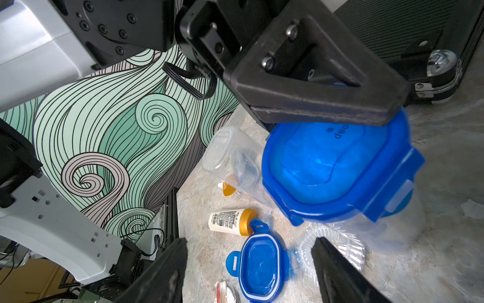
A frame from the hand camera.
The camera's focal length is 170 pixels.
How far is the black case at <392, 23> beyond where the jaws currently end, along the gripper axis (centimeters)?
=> 20.4 cm
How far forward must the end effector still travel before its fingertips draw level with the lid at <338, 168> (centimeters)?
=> 1.6 cm
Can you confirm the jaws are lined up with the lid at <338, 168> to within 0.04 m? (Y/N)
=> N
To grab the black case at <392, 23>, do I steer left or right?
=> Right
